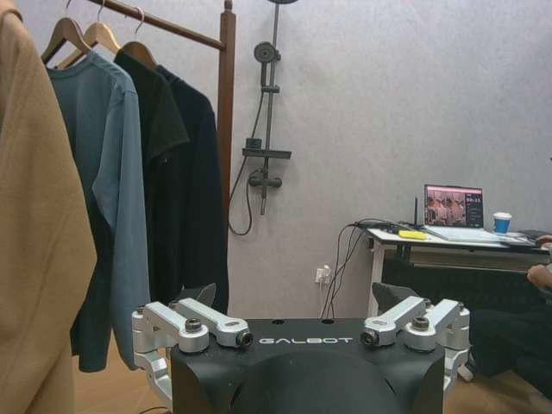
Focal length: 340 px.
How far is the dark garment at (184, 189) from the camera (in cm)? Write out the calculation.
Actual size ≈ 14.7 cm
Edge pixels: (158, 189), (221, 189)
Apparent size = 221 - 158 = 63 px
Distance = focal length × actual size / apparent size = 340 × 14.7 / 63 = 79.3 cm
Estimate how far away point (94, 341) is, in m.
0.72
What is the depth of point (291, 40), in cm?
186.6
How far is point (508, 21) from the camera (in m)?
1.85
